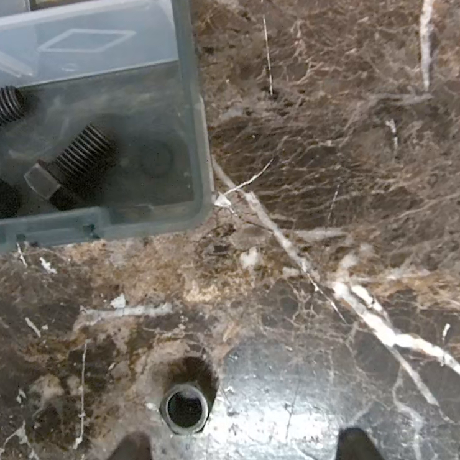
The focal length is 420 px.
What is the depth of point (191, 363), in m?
0.186
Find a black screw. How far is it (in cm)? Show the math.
Position in the image: (65, 180)
Opposite edges: (40, 196), (112, 140)
Size in pixels = √((112 - 40)² + (196 - 140)²) = 91 px
Physical size ≈ 3.5 cm
Distance from the camera = focal length · physical size / size in pixels = 420 · 3.5 / 91 = 16.2 cm
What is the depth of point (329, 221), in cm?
18.0
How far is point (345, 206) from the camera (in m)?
0.179
